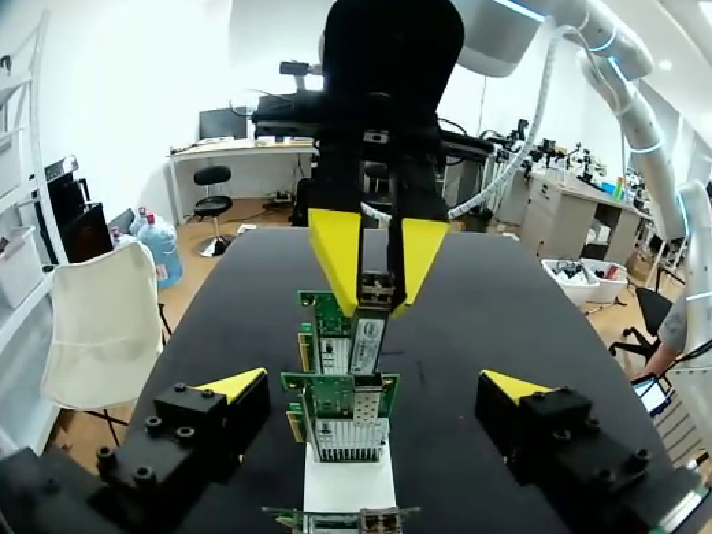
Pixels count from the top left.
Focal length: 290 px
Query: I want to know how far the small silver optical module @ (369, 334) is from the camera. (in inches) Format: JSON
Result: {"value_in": 5.5}
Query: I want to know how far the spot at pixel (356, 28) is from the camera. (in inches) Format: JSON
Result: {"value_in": 4.5}
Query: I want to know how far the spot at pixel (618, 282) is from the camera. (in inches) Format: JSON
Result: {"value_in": 59.6}
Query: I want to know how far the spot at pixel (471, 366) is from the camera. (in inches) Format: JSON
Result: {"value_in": 13.1}
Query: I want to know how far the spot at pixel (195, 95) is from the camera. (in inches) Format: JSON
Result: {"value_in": 92.3}
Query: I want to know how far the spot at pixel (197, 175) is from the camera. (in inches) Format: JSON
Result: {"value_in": 76.2}
